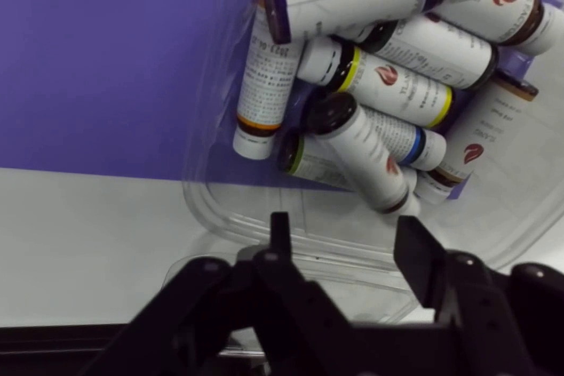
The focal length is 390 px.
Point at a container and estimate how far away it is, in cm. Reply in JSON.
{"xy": [529, 182], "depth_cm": 25.9}
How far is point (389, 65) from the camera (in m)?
0.182
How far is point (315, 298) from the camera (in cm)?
9.7
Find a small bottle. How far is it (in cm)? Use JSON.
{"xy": [489, 120], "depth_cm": 20.2}
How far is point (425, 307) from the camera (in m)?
0.141
